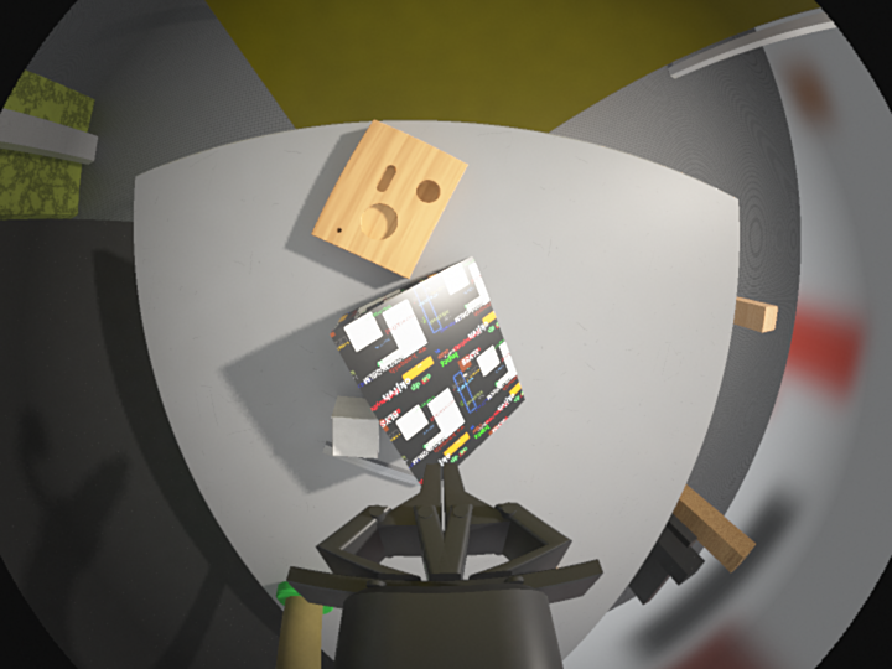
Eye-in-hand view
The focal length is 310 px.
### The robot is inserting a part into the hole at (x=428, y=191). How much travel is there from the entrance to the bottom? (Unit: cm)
1.3 cm

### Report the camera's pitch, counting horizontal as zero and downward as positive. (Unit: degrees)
72 degrees

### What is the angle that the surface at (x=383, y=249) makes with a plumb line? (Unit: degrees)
90 degrees

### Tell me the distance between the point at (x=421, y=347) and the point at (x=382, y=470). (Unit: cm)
14.0 cm

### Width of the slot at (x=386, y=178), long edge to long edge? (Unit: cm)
0.9 cm

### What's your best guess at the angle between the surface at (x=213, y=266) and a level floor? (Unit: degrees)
0 degrees

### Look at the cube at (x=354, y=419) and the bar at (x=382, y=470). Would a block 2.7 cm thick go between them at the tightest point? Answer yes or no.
no

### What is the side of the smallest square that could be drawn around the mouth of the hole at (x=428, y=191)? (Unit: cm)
1.9 cm

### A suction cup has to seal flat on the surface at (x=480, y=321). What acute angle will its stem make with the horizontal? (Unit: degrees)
62 degrees

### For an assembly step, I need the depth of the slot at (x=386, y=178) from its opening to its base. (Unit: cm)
0.8 cm

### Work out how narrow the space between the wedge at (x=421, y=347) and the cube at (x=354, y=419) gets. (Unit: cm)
0.6 cm

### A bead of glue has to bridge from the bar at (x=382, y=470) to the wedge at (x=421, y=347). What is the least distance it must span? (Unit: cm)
2.6 cm

